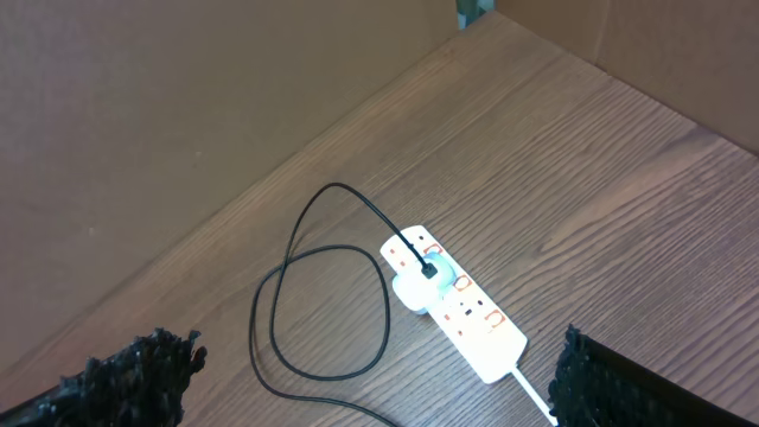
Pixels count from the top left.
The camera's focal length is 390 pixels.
In this image, the white adapter at (x=446, y=295) sits on the gripper's right.
The axial distance from the jaws to the white adapter at (x=446, y=295) is 29 centimeters.
